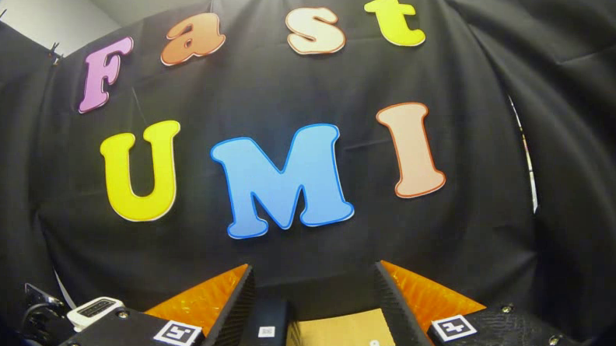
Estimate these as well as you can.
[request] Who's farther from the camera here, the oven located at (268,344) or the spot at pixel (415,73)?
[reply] The spot at pixel (415,73)
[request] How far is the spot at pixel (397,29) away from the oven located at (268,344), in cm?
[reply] 107 cm
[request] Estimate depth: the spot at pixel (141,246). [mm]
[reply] 603 mm
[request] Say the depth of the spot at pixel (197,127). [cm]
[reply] 64 cm
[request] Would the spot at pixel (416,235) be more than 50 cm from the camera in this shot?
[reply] Yes
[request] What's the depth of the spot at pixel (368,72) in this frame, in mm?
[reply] 693 mm
